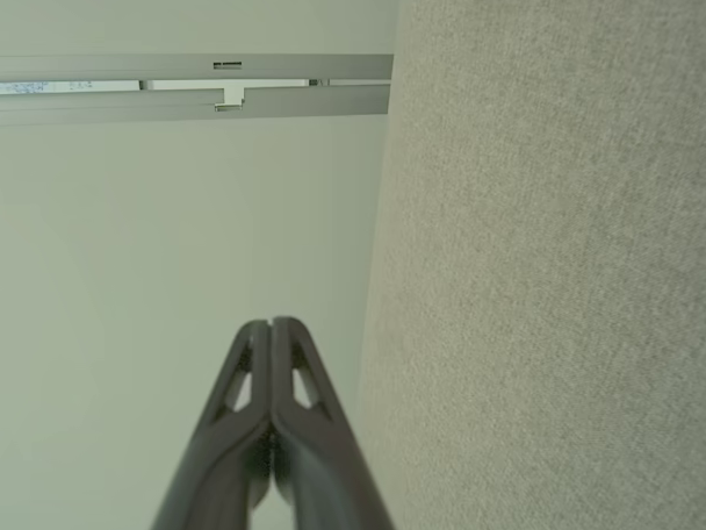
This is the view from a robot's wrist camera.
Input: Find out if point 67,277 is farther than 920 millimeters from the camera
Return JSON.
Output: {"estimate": false}
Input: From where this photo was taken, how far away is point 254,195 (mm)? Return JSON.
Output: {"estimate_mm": 766}
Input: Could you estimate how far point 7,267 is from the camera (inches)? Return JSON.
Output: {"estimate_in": 27.8}
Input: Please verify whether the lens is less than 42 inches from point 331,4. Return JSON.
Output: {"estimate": true}
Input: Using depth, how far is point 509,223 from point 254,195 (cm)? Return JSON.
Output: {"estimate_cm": 54.8}
